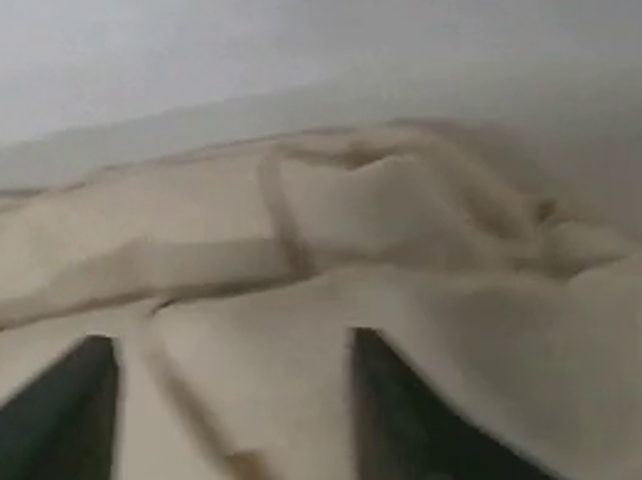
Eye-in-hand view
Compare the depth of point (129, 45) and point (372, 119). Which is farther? Point (129, 45) is further away.
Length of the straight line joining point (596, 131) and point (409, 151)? That's roughly 3.6 centimetres.
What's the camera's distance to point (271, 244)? It's roughly 21.5 centimetres from the lens.
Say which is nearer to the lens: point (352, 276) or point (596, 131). Point (596, 131) is nearer.
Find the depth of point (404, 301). I'd estimate 17.9 centimetres.
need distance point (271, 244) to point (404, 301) 4.5 centimetres or so.
